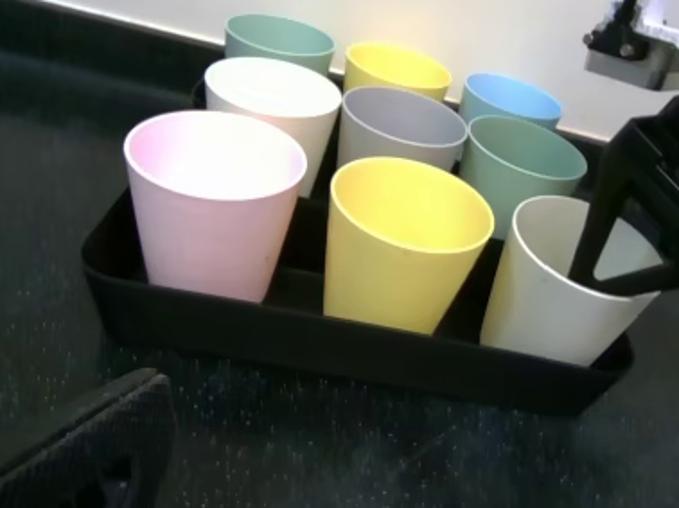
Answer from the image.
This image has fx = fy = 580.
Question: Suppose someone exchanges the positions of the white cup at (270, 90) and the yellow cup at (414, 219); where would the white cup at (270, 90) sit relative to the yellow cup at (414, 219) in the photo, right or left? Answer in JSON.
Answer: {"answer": "right"}

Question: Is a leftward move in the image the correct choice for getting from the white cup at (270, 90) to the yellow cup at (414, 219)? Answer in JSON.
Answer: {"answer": "no"}

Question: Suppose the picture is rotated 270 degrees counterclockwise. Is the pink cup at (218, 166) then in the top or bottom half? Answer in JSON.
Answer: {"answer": "top"}

